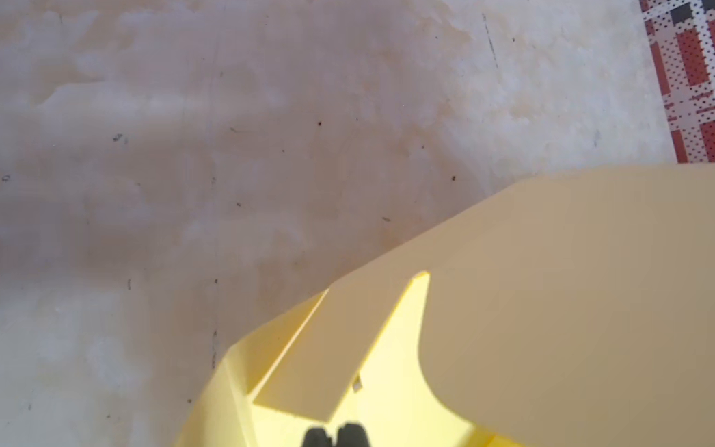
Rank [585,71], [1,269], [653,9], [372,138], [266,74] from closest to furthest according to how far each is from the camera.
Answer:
[1,269]
[266,74]
[372,138]
[585,71]
[653,9]

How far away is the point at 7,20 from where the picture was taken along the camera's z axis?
16.5 cm

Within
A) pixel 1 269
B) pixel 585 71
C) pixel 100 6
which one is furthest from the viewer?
pixel 585 71

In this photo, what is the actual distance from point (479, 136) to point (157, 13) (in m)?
0.230

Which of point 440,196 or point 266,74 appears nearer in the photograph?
point 266,74

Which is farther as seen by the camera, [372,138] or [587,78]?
[587,78]

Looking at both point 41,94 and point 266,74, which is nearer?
point 41,94

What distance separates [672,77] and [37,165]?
0.733 meters

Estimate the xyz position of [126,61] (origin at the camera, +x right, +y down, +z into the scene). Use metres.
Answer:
(-0.101, -0.066, 0.191)

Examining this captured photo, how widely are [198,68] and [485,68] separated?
0.764 ft

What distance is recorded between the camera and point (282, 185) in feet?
0.766

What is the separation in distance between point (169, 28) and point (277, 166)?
3.11 inches

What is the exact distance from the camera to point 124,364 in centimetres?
17.9

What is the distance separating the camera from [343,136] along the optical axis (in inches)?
10.34

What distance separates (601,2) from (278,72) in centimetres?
44.3

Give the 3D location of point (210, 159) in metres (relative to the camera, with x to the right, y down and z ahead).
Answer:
(-0.069, -0.028, 0.211)

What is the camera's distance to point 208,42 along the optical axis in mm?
216

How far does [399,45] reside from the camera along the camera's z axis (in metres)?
0.301

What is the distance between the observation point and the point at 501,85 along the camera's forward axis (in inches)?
14.57

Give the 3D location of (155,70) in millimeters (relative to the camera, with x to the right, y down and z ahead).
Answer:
(-91, -64, 199)

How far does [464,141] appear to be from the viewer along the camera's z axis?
33.0 cm

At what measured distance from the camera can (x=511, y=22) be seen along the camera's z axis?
1.288 ft

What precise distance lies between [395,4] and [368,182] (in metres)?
0.121
